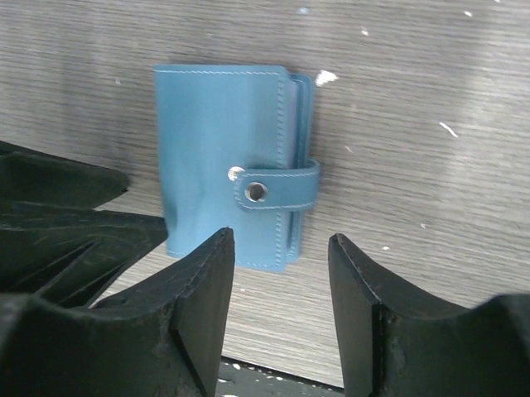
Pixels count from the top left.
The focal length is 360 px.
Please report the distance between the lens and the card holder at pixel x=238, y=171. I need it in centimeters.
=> 17.7 centimeters
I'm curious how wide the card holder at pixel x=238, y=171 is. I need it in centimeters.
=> 8.4 centimeters
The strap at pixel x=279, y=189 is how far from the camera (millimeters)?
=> 174 millimeters
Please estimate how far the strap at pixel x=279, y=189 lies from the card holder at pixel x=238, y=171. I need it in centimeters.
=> 2.3 centimeters
